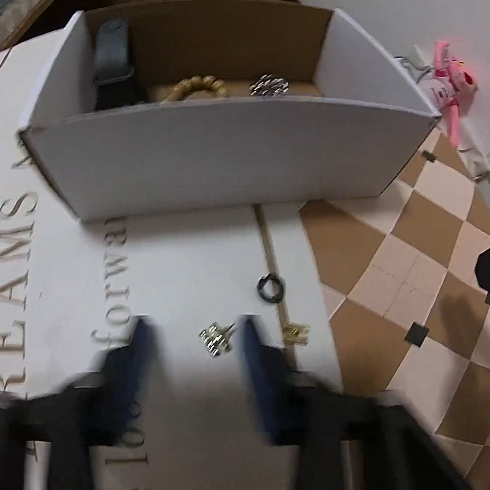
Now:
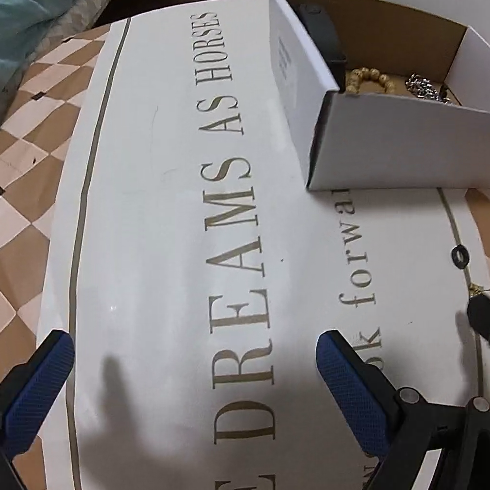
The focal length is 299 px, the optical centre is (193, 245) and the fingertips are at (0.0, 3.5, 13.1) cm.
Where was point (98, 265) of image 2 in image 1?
out of view
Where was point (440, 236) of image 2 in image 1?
[243, 264]
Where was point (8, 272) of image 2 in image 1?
out of view
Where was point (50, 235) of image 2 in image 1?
out of view
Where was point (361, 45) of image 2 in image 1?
[197, 52]
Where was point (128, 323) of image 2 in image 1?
out of view
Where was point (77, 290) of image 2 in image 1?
out of view
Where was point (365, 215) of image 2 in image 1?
[139, 245]
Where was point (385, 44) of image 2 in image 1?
[228, 47]
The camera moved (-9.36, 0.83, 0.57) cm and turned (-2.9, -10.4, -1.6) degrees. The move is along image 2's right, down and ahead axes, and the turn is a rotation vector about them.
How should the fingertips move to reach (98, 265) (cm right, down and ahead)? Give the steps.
Same point in image 1: out of view, so can't triangulate
Depth ~ 15.7 cm
Right of the camera ~ -5.2 cm
Down from the camera ~ 1.1 cm
From the fingertips = (right, down, depth) - fingertips = (-5.2, 1.1, 15.7) - (0.0, 3.5, 13.1) = (-5.2, -2.4, 2.6) cm
If I closed now, would that point be between the fingertips? no
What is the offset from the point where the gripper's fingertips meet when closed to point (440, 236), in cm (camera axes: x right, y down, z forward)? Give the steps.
Same point in image 1: (243, 264)
Lens distortion: too large to triangulate
Depth ~ 12.8 cm
Right of the camera ~ 14.3 cm
Down from the camera ~ -0.5 cm
From the fingertips = (right, down, depth) - fingertips = (14.3, -0.5, 12.8) - (0.0, 3.5, 13.1) = (14.3, -4.0, -0.3) cm
If I closed now, would that point be between the fingertips? no
